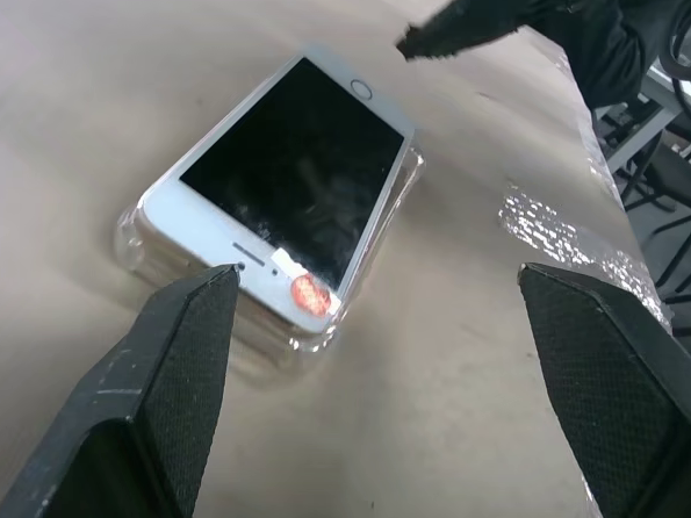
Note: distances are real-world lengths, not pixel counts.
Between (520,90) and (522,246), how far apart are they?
191 mm

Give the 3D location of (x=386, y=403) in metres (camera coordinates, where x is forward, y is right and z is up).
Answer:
(0.110, 0.010, -0.035)

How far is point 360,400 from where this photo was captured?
107 millimetres

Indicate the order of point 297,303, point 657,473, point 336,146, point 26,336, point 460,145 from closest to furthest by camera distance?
point 657,473, point 26,336, point 297,303, point 336,146, point 460,145

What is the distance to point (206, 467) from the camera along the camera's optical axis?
8.0cm

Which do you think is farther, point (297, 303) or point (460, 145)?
point (460, 145)

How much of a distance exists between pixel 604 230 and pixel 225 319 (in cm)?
20.8

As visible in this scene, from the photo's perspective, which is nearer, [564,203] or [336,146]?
[336,146]

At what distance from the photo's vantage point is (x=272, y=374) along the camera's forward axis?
0.102 m

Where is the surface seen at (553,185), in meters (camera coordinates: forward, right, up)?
(0.240, 0.109, 0.039)

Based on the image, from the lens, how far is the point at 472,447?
4.41 inches

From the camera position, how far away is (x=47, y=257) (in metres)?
0.096

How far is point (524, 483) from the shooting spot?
11.1cm

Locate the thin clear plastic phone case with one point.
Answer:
(273, 333)

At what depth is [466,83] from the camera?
11.09 inches

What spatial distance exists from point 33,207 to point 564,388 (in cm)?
11.8

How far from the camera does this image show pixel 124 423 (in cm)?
5.5

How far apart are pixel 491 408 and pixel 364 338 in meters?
0.040
